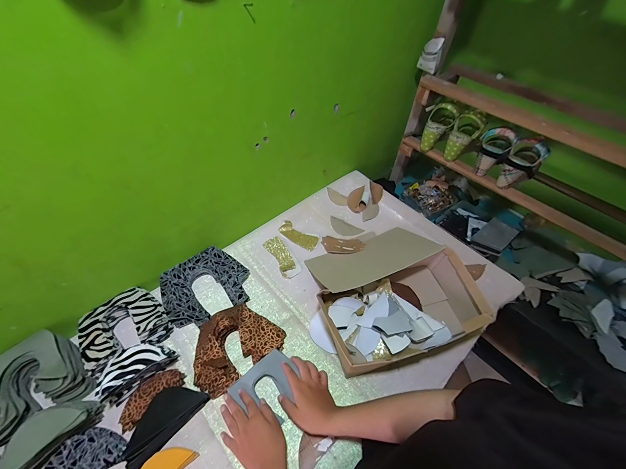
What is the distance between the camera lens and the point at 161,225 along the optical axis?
22.96 inches

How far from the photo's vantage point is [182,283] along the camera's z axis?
0.65 metres

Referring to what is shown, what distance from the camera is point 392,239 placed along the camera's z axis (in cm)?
73.5

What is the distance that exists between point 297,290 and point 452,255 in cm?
39.6

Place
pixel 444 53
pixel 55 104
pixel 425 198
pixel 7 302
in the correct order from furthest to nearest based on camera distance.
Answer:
pixel 425 198
pixel 444 53
pixel 7 302
pixel 55 104

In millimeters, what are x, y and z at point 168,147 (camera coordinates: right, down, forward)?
(-265, -159, 482)

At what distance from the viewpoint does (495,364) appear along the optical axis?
1.26 metres

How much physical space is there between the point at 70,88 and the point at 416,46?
857mm

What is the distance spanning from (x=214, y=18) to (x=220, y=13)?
0.044 ft

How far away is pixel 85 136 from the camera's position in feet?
1.32

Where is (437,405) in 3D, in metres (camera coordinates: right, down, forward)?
(0.173, 0.237, 0.364)

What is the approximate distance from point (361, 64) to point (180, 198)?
1.938ft

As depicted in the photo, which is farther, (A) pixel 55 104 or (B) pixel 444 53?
(B) pixel 444 53

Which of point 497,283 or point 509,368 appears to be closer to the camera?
point 497,283

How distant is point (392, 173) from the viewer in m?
1.13

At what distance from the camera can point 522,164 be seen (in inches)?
28.09

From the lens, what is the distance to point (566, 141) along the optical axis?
2.080 ft

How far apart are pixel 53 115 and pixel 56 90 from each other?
0.113 feet

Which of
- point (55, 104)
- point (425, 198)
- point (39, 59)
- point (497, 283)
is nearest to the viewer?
point (39, 59)

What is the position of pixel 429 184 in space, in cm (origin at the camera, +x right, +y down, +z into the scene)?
(47.0, -20.1, 105.7)

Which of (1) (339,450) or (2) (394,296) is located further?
(2) (394,296)

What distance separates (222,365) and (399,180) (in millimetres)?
969

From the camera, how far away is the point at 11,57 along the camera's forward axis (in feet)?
1.01
